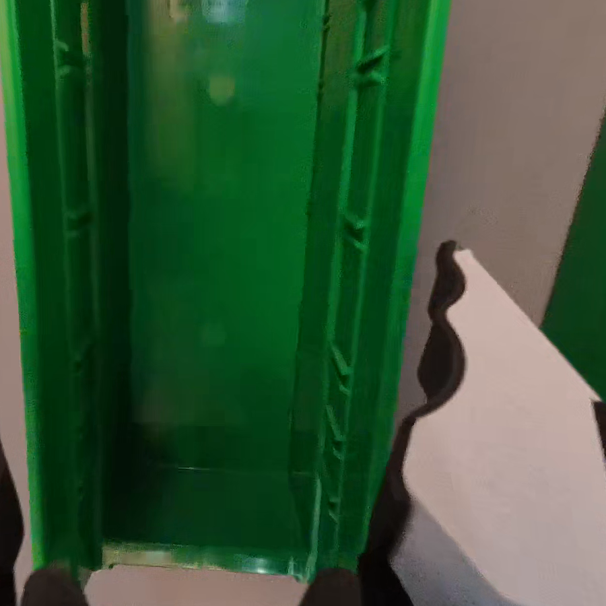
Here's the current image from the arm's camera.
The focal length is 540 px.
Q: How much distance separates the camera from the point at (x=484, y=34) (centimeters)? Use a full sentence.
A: The point at (x=484, y=34) sits 25.0 centimeters from the camera.
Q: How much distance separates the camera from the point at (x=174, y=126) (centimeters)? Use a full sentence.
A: The point at (x=174, y=126) sits 19.8 centimeters from the camera.
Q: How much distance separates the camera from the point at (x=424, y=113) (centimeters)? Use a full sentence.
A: The point at (x=424, y=113) sits 13.0 centimeters from the camera.
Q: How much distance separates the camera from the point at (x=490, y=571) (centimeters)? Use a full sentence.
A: The point at (x=490, y=571) sits 6.6 centimeters from the camera.
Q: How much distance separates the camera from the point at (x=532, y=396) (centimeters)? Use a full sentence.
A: The point at (x=532, y=396) sits 9.2 centimeters from the camera.
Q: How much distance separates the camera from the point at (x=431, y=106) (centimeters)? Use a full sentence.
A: The point at (x=431, y=106) sits 13.0 centimeters from the camera.
